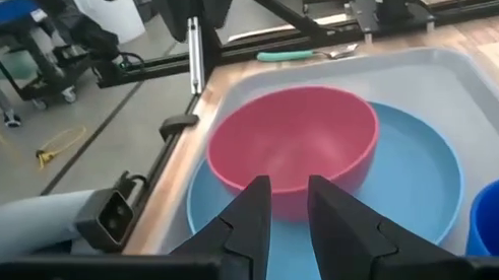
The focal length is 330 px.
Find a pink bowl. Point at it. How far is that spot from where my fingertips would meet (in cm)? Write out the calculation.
Where the fingertips would meet: at (288, 187), depth ~ 10.9 cm
Pink bowl: at (293, 144), depth ~ 33.6 cm
Forward = object depth - fingertip depth = 33.6 - 10.9 = 22.7 cm
Right of the fingertips ~ 2.6 cm
Down from the fingertips ~ -0.5 cm
Total distance = sqrt(forward**2 + right**2 + down**2) = sqrt(22.7**2 + 2.6**2 + (-0.5)**2) = 22.9 cm
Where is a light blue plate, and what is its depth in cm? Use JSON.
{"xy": [419, 199], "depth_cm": 28.3}
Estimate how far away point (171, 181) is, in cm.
41.3
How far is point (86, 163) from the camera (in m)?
2.188
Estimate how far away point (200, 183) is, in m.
0.343
